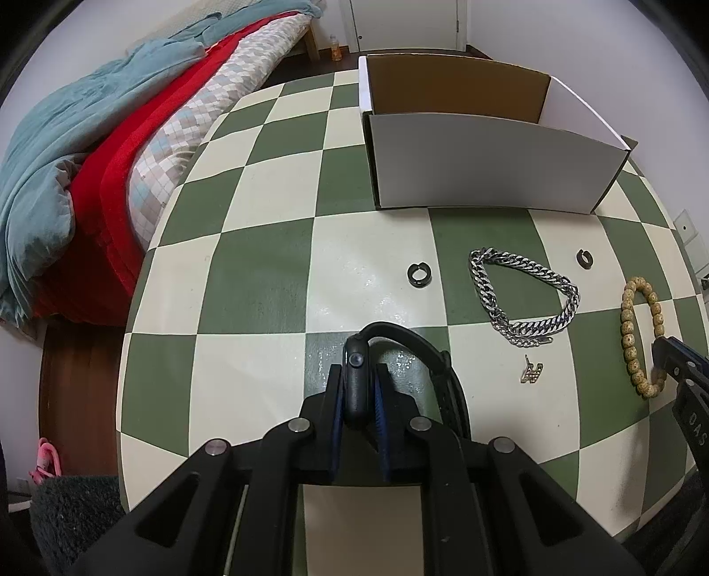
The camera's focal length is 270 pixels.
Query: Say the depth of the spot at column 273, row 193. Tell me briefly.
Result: Approximately 189 mm.
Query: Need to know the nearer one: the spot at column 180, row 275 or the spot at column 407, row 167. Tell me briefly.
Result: Looks like the spot at column 407, row 167.
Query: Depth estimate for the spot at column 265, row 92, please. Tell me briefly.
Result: Roughly 293 mm.
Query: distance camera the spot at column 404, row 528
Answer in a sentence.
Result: The spot at column 404, row 528 sits about 95 mm away.
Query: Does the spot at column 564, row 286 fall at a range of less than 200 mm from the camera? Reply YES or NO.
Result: YES
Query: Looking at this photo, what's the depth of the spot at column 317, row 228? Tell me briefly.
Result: Estimated at 168 mm.
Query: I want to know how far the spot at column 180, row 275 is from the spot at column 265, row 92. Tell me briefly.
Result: Somewhere around 310 mm.
